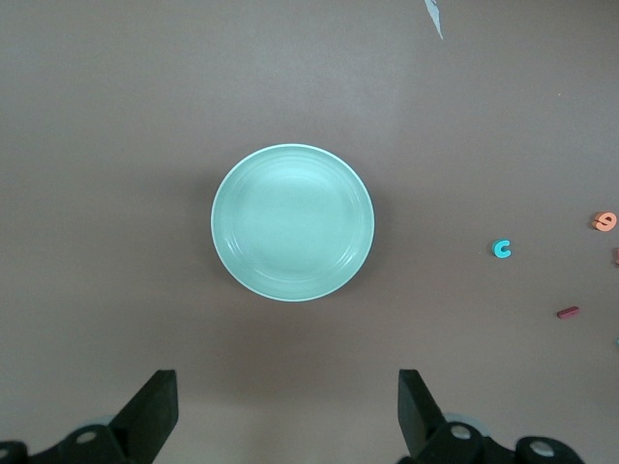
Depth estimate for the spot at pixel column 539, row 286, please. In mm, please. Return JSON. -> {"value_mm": 516}
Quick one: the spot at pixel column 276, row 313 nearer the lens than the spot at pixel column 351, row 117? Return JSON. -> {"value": false}
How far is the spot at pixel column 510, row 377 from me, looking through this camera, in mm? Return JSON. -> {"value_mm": 556}
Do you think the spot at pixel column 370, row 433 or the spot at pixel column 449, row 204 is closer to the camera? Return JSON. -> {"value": "spot at pixel column 449, row 204"}
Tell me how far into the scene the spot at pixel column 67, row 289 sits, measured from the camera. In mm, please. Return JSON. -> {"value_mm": 491}
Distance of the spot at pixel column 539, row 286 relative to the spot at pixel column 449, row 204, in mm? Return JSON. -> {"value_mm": 182}
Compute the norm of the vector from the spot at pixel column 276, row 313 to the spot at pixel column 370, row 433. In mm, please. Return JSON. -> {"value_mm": 251}
